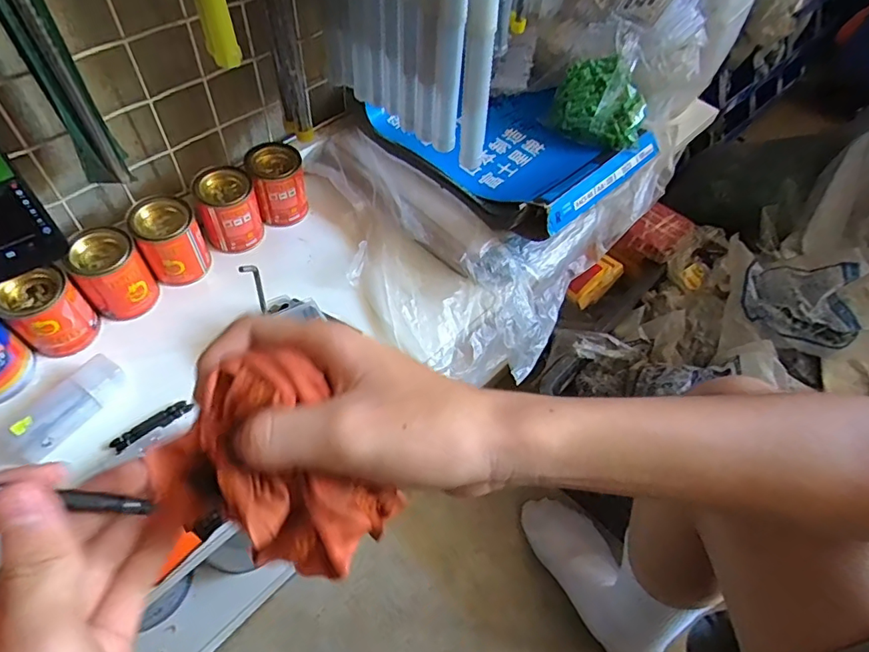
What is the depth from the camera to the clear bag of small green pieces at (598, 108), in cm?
58.1
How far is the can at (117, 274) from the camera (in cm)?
46.2
